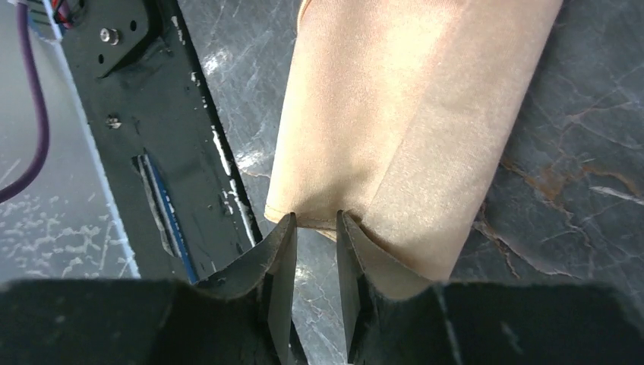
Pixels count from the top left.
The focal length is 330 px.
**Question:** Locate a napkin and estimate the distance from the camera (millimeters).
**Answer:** (402, 114), 134mm

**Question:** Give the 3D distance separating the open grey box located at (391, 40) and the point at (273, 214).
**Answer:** can't see any open grey box

